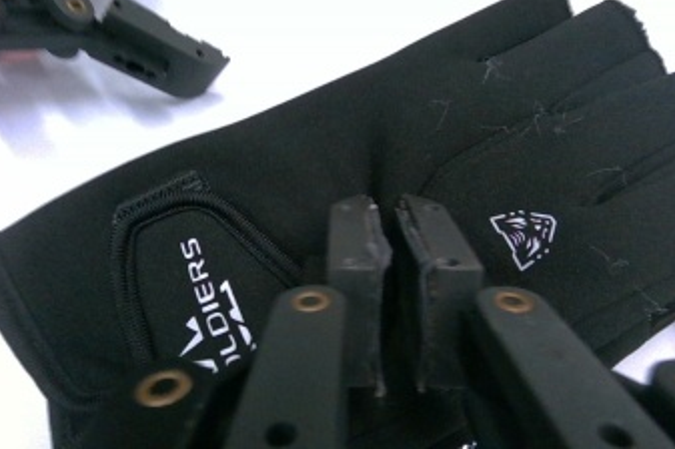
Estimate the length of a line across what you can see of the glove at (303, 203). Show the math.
Real span ~ 21.0 cm
Edge pixels: (11, 345), (644, 40)
Span in pixels = sqrt((644 - 11)**2 + (345 - 40)**2) = 703 px
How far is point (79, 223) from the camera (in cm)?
11.5
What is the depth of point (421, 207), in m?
0.10
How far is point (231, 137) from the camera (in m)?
0.13
